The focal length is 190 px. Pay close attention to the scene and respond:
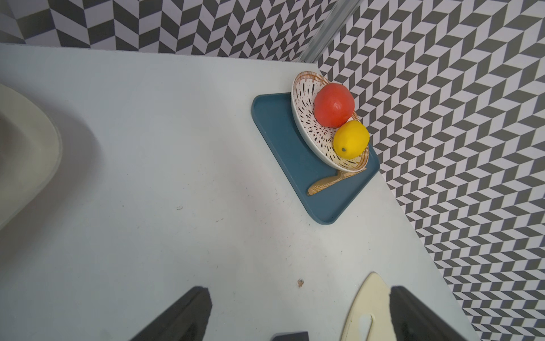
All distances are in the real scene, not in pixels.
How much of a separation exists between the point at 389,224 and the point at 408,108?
261 millimetres

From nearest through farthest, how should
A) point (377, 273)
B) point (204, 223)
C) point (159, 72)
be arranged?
point (204, 223), point (159, 72), point (377, 273)

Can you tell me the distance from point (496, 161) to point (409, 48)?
0.905 ft

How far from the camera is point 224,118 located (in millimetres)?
292

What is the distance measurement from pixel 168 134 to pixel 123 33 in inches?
5.84

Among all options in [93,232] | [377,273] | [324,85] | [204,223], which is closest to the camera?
[93,232]

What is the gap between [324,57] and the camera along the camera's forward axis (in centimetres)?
49.9

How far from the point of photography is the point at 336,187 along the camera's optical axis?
37.1cm

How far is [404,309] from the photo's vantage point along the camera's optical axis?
0.239 feet

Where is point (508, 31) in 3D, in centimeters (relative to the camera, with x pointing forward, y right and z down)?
(31.2, 37.2, -22.5)

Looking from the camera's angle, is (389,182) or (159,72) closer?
(159,72)

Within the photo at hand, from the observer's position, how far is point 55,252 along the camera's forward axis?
142 mm

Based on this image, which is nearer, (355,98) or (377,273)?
(377,273)

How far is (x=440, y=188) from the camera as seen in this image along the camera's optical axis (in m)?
0.46

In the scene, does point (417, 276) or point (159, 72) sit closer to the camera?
point (159, 72)

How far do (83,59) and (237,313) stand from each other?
0.31m

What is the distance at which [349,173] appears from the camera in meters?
0.36

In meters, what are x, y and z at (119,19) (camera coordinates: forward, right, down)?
(0.237, -0.201, -0.183)

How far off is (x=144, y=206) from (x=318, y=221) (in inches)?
9.16

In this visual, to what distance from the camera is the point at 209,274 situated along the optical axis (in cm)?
19.8

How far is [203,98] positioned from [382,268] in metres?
0.44

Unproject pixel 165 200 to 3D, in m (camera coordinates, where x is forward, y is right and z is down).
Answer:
(0.200, -0.122, 0.023)

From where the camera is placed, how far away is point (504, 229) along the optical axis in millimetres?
413
